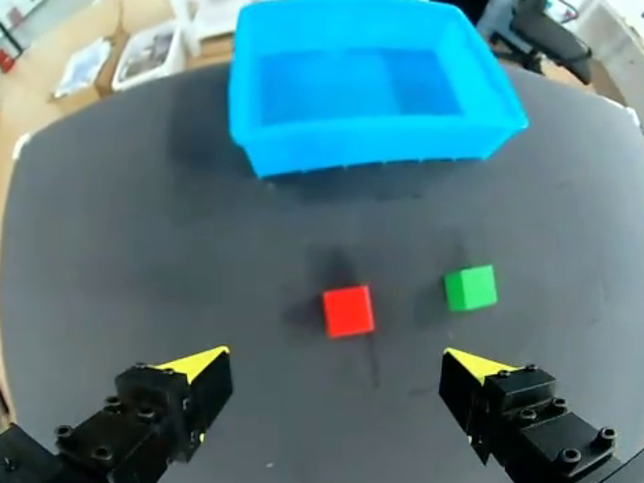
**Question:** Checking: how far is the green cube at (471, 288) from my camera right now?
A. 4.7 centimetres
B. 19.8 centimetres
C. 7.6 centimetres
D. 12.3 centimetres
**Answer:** B.

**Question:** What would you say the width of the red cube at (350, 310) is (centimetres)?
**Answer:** 3.2 centimetres

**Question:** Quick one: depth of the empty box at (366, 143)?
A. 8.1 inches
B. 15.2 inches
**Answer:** A.

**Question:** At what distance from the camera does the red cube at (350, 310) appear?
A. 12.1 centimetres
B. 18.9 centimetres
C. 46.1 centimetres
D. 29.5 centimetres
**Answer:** B.

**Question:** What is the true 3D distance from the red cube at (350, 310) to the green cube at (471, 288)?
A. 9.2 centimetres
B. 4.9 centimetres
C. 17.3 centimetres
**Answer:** A.

